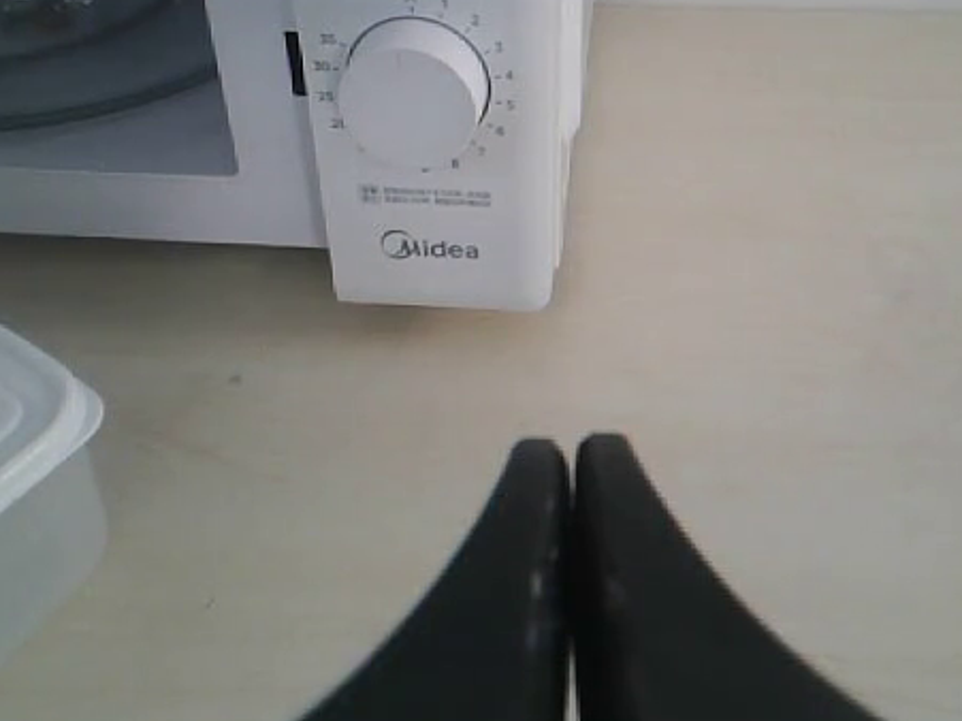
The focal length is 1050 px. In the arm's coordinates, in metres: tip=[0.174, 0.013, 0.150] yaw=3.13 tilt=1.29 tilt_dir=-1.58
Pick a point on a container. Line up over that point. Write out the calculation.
Container: pixel (1, 521)
Spot straight below the gripper: below the picture
Error right in the picture: about -0.144 m
Error up in the picture: about 0.099 m
Picture right, in the arm's axes = (cos(yaw), sin(yaw)) = (cos(3.13), sin(3.13)) = (-1.000, 0.012)
Picture up, in the arm's axes = (-sin(yaw), cos(yaw)) = (-0.012, -1.000)
Move = error right * picture right + error up * picture up = -0.144 * (-1.000, 0.012) + 0.099 * (-0.012, -1.000) = (0.143, -0.101) m
New position = tip + move = (0.174, 0.013) + (0.143, -0.101) = (0.317, -0.088) m
Length of the move = sqrt(0.143^2 + (-0.101)^2) = 0.175 m
Lined up already (within 0.02 m)? 0.175 >= 0.02, so no
